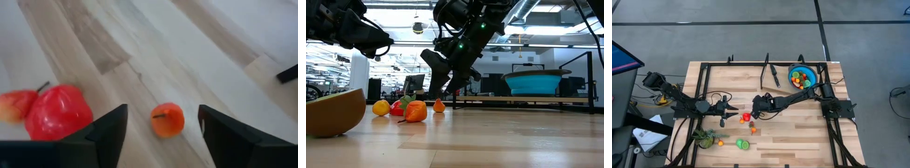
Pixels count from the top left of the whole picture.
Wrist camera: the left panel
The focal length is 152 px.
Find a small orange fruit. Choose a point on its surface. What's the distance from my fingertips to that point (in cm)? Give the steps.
Where the fingertips would meet: pixel (163, 110), depth ≈ 10.9 cm
Small orange fruit: pixel (168, 120), depth ≈ 13.4 cm
Ahead = object depth - fingertip depth = 13.4 - 10.9 = 2.5 cm
Right of the fingertips ≈ 0.6 cm
Down from the fingertips ≈ 1.3 cm
Total distance = sqrt(ahead^2 + right^2 + down^2) = sqrt(2.5^2 + 0.6^2 + 1.3^2) = 2.9 cm
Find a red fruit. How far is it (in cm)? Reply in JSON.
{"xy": [58, 112], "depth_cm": 13.3}
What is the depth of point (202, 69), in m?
0.169
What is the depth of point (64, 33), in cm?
19.1
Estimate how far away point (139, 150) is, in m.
0.141
